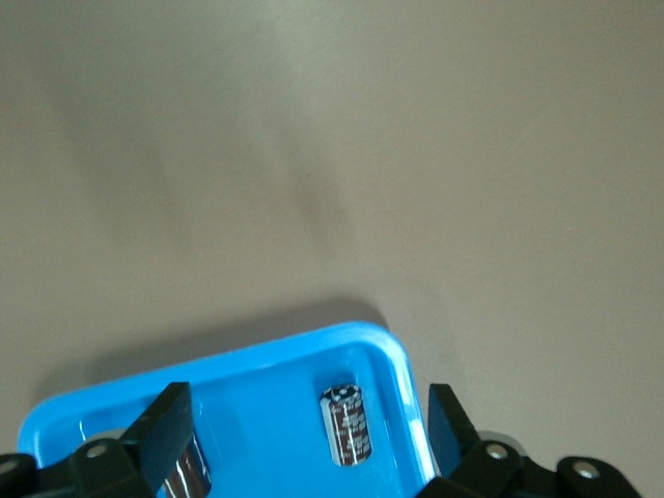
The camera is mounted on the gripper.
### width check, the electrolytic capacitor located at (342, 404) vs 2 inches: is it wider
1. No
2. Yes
1

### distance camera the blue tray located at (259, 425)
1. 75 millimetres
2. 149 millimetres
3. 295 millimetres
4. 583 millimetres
3

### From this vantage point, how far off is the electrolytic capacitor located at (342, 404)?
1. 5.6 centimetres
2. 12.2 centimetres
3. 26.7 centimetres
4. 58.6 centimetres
3

